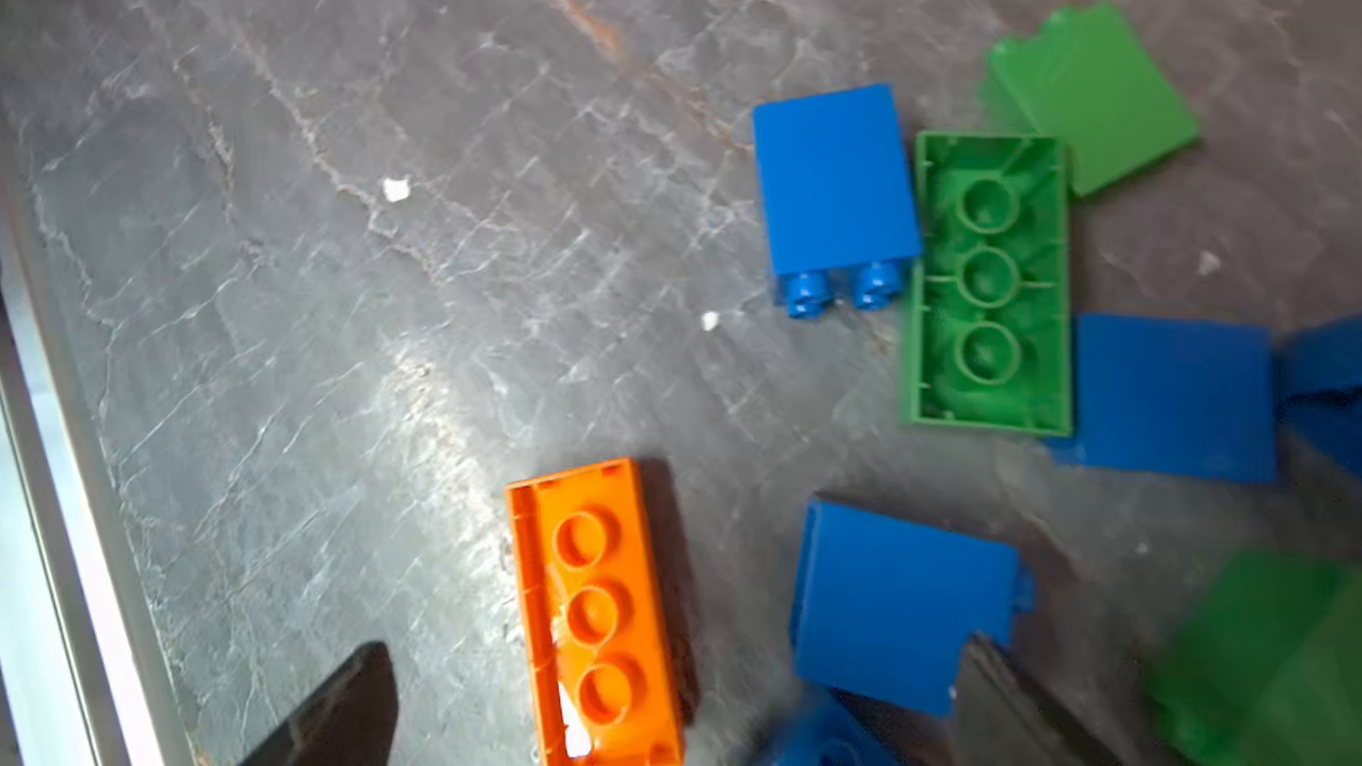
Input: At which pixel can you see a single orange brick, and how far away, in mm?
Output: [599, 620], 157 mm
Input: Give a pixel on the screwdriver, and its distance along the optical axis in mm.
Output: not in view
Input: Where in the image can you see a blue brick?
Output: [901, 600]
